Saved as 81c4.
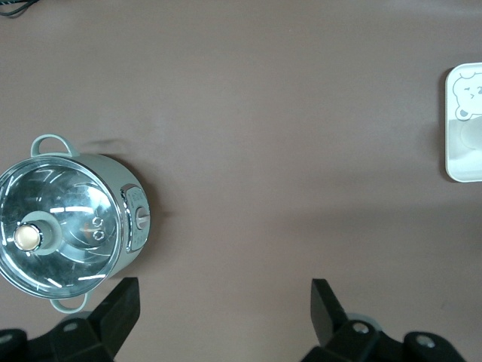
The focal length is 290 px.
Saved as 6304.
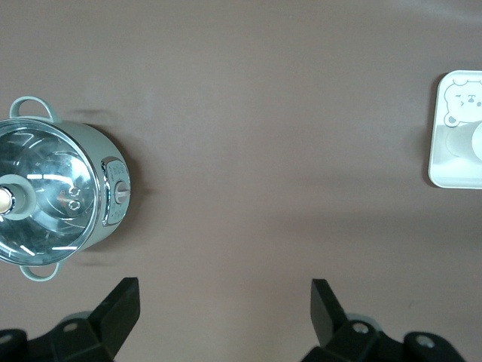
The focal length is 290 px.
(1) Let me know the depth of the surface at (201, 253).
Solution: about 610 mm
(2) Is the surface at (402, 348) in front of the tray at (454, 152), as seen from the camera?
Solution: yes
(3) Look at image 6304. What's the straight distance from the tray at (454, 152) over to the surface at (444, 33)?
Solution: about 223 mm
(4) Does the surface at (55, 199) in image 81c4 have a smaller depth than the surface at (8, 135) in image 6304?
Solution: no
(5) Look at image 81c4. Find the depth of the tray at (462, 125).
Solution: about 554 mm
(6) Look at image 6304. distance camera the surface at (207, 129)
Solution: about 579 mm
